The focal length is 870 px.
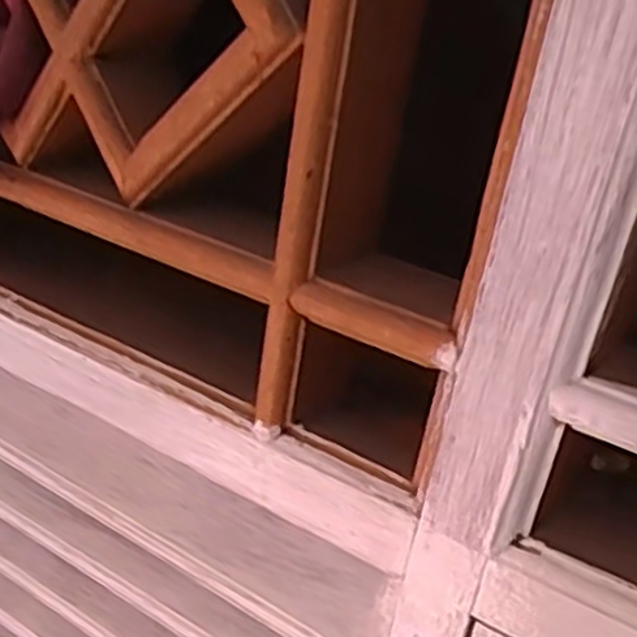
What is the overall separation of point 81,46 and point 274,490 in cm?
21.0

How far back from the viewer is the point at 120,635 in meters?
0.475

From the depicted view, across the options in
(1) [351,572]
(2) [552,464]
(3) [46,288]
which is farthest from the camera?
(3) [46,288]

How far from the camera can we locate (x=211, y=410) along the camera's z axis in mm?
392

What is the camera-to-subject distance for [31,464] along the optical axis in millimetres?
472

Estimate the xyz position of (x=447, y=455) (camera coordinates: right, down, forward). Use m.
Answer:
(0.049, 0.052, 0.328)

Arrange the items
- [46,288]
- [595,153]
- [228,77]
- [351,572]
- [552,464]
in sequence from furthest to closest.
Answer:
1. [46,288]
2. [351,572]
3. [228,77]
4. [552,464]
5. [595,153]

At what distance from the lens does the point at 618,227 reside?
0.281 m

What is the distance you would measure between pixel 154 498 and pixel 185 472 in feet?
0.069

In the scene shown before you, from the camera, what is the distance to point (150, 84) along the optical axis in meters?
0.405

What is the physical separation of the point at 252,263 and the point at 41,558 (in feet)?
0.836

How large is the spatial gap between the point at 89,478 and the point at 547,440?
0.824 feet

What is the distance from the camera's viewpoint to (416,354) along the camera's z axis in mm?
325

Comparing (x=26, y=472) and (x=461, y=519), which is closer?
(x=461, y=519)

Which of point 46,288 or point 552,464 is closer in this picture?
point 552,464

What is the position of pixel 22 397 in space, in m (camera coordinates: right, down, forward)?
(-0.166, 0.045, 0.479)

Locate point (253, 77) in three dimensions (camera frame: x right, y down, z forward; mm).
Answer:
(-25, -90, 340)

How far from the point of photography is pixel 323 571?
39.0 cm

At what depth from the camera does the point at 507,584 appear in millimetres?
327

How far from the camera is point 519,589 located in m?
0.325

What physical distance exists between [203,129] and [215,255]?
0.051 m

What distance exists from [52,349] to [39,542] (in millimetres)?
125

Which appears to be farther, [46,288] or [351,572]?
[46,288]
